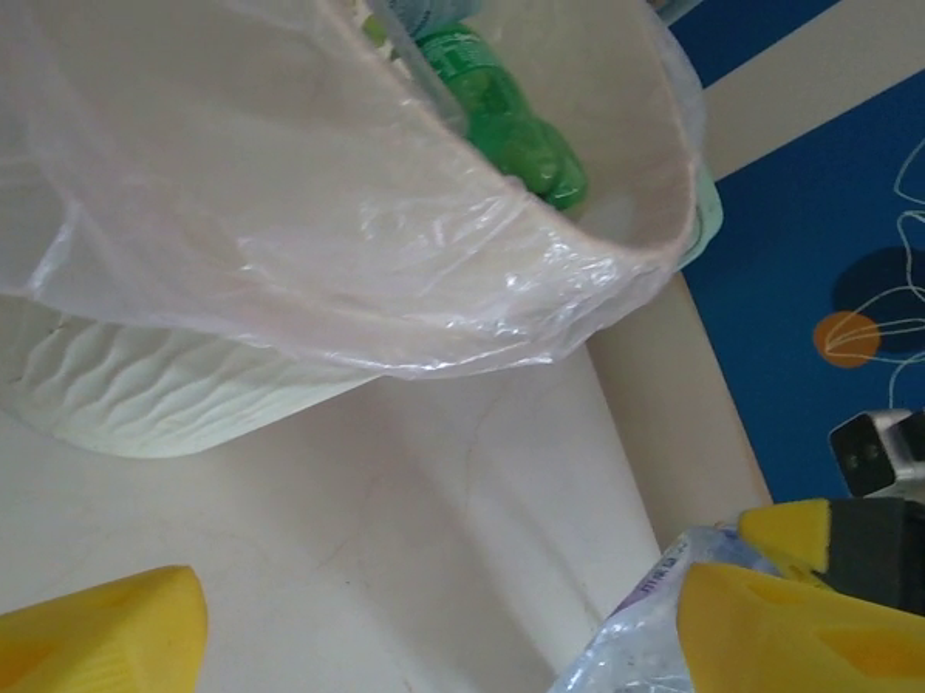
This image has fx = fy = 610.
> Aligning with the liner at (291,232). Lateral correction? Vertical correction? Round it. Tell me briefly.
3cm to the left and 4cm up, then it's aligned.
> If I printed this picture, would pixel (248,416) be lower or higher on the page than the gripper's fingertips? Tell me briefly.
Pixel (248,416) is higher in the picture.
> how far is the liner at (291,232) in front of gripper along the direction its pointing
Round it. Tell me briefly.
7cm forward.
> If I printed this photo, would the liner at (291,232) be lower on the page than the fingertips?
No.
